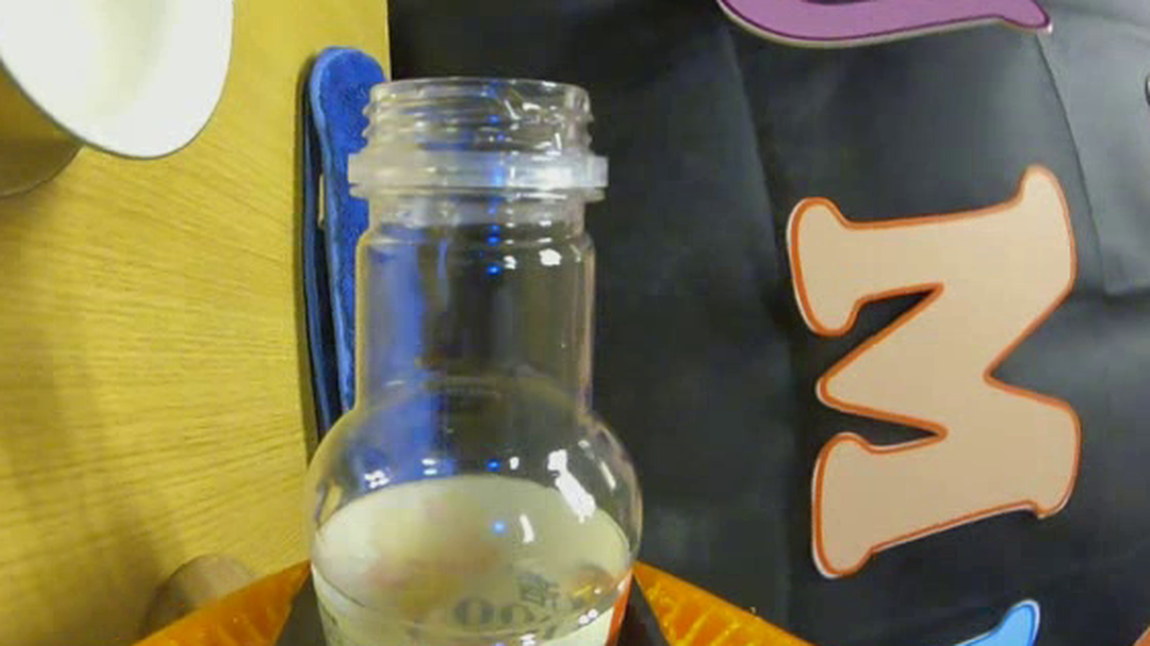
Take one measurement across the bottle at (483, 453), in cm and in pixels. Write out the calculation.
Real size ≈ 5.4 cm
Edges: (313, 463), (620, 446)
Apparent size = √((620 − 313)² + (463 − 446)²) = 307 px
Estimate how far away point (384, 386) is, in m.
0.104
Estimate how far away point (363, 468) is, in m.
0.103
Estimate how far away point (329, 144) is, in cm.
36.3
